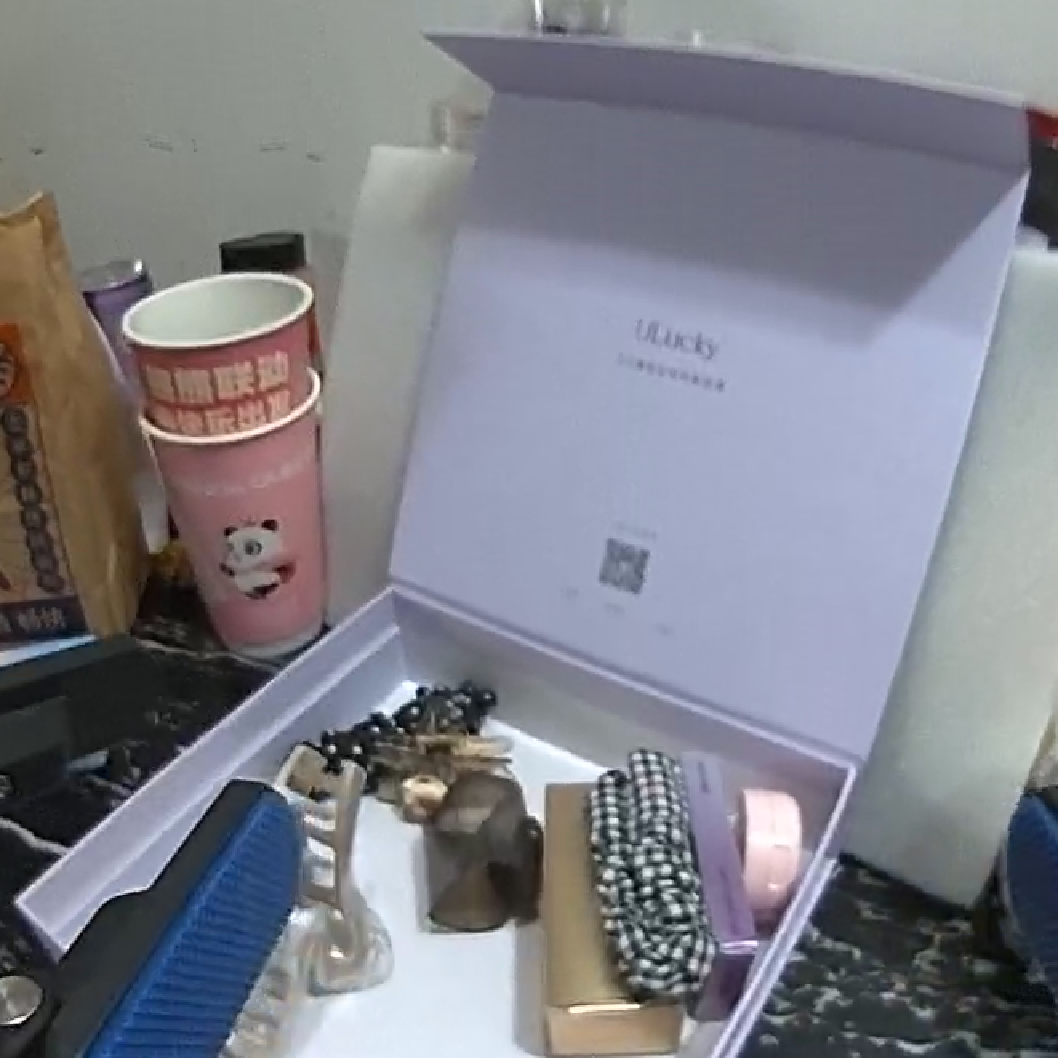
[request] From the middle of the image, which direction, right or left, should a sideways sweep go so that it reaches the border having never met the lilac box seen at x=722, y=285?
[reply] left
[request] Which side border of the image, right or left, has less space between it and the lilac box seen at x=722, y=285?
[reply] right
